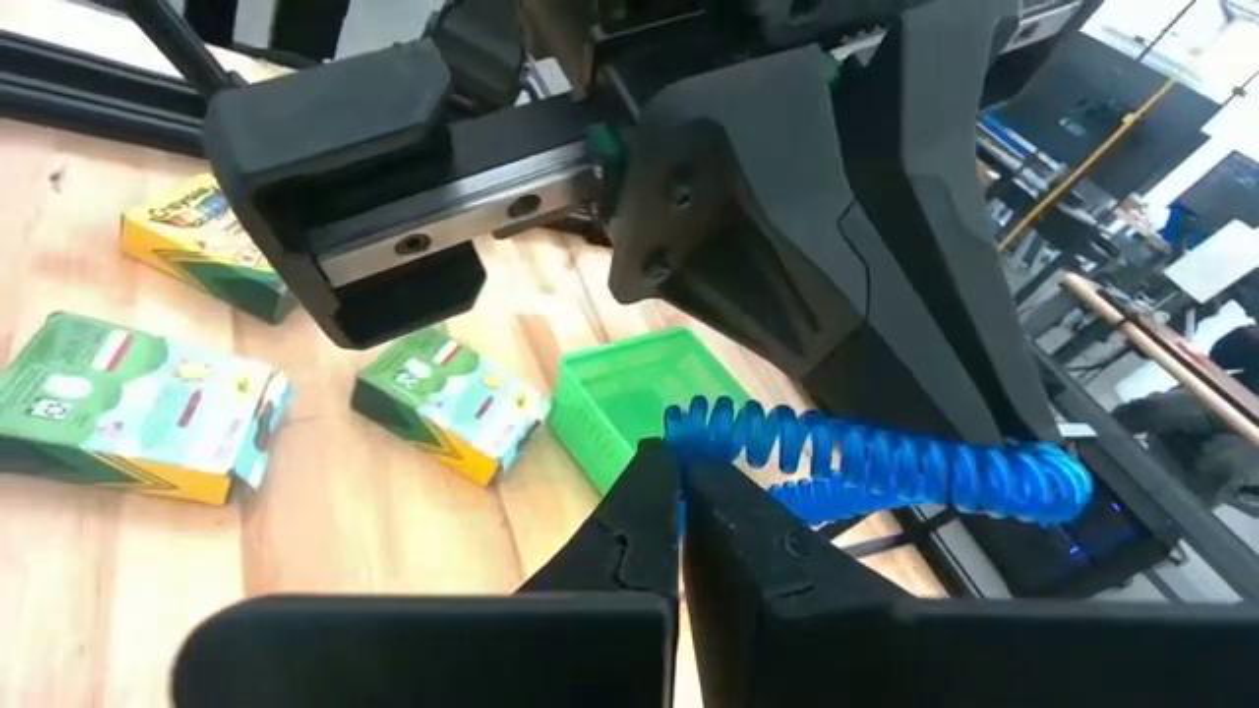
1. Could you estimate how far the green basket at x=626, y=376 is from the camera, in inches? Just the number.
19.5
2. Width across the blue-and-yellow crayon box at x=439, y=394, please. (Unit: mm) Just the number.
100
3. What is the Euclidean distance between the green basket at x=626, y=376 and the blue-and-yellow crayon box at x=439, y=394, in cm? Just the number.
15.8
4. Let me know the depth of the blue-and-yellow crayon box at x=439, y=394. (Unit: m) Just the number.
0.386
